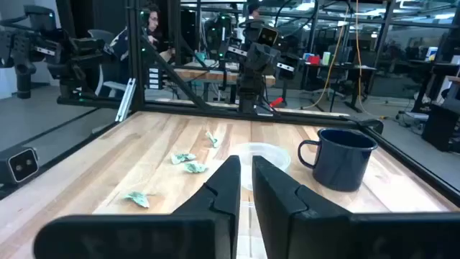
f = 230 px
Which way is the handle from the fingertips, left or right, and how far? Right by 0.148 m
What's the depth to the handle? About 0.454 m
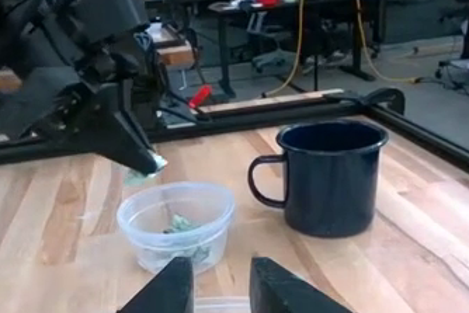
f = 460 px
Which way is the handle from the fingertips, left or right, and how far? Right by 0.069 m
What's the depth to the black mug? About 0.414 m
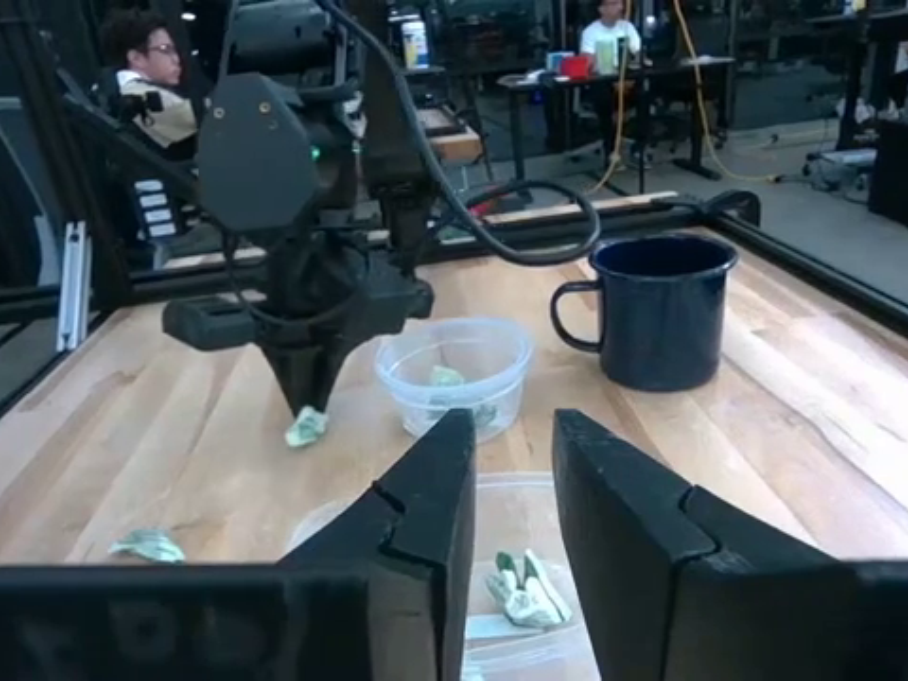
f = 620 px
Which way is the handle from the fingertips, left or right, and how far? Right by 0.070 m
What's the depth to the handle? About 0.457 m
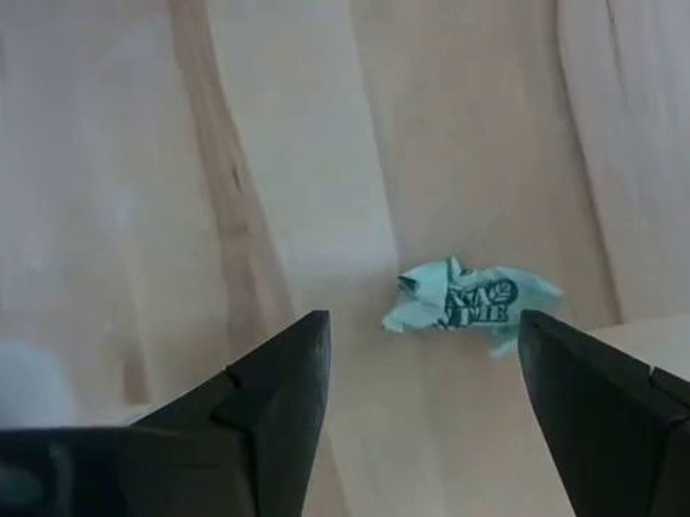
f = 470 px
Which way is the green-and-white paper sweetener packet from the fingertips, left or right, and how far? Right by 0.007 m
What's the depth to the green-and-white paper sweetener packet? About 0.125 m
